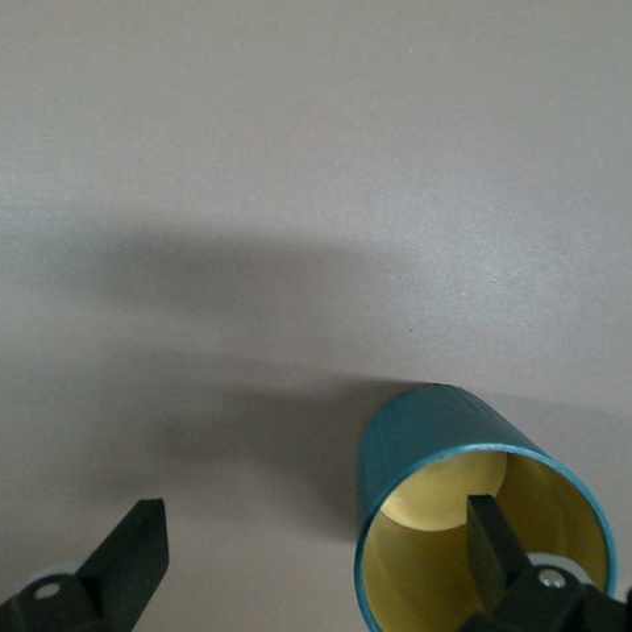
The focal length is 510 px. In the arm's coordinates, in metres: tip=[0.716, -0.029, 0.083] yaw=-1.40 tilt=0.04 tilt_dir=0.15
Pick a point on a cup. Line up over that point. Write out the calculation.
Cup: pixel (443, 453)
Going straight down, the gripper lands at: (328, 426)
Gap right in the picture ≈ 0.040 m
Gap up in the picture ≈ 0.016 m (measured parallel to the ground, though from here the point appears below the landing spot)
Picture right, in the arm's axes = (cos(yaw), sin(yaw)) = (cos(-1.40), sin(-1.40)) = (0.170, -0.985)
Picture up, in the arm's axes = (-sin(yaw), cos(yaw)) = (0.985, 0.170)
Move = gap right × picture right + gap up × picture up = 0.040 × (0.170, -0.985) + 0.016 × (0.985, 0.170) = (0.023, -0.037) m
New position = tip + move = (0.716, -0.029) + (0.023, -0.037) = (0.739, -0.066) m
Distance to move = √(0.023² + (-0.037)²) = 0.044 m
Lined up before moving (within 0.02 m)? 0.044 ≥ 0.02, so no
